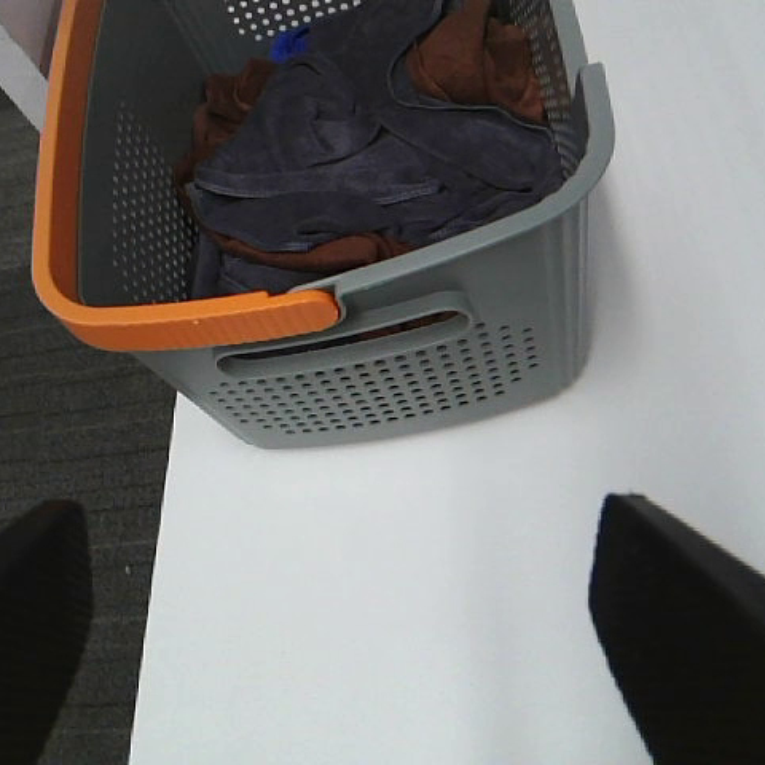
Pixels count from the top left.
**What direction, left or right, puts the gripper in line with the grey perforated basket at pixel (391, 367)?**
Right.

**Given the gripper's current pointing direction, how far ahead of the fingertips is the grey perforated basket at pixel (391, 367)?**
10 inches.

